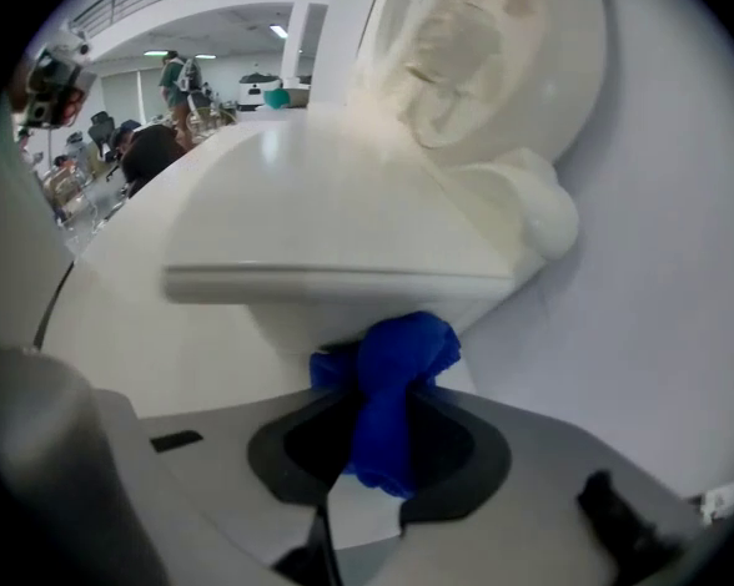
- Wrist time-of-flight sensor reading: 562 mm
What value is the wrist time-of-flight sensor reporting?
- The wrist time-of-flight sensor is reporting 562 mm.
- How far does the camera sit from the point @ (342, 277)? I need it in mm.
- 60 mm
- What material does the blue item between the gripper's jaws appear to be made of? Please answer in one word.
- Fabric
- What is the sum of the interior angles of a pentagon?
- 540 degrees
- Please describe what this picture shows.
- A gripper holds a blue cloth against a smooth white fixture that resembles a toilet, while several people and some equipment are visible in a bright room in the background.
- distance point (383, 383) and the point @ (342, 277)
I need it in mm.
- 64 mm
